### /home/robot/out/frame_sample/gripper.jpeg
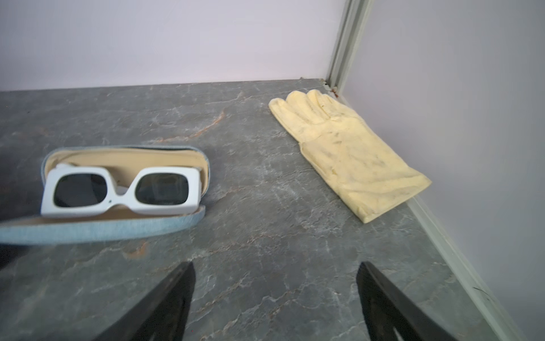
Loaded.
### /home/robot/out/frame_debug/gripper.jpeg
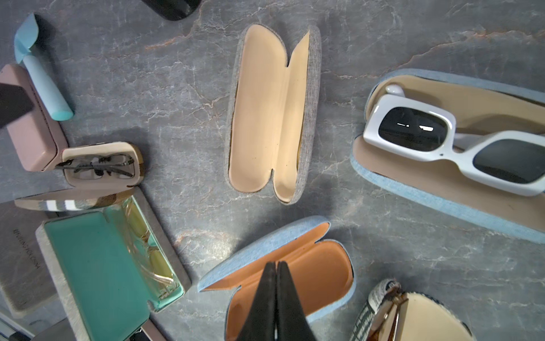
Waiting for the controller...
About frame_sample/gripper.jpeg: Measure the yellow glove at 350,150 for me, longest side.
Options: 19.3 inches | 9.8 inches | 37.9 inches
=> 9.8 inches
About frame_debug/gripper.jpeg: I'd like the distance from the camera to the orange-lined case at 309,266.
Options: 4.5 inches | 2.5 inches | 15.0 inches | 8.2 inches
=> 8.2 inches
